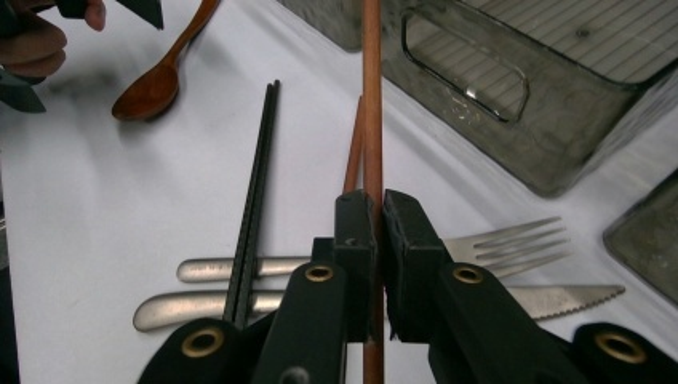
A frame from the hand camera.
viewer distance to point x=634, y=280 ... 15.4 cm
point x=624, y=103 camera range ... 12.4 cm
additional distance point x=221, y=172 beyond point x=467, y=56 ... 5.5 cm
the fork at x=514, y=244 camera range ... 16.8 cm
